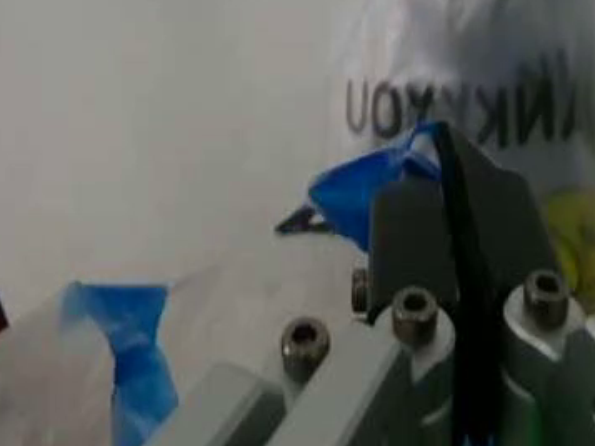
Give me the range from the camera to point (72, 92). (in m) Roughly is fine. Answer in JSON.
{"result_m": 0.61}

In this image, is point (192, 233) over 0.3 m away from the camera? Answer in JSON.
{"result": true}

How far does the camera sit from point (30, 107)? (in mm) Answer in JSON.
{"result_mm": 658}

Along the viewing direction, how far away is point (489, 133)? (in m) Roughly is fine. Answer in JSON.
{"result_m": 0.33}

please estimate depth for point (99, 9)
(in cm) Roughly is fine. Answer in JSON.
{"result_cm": 55}

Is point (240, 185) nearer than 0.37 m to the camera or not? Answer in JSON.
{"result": false}

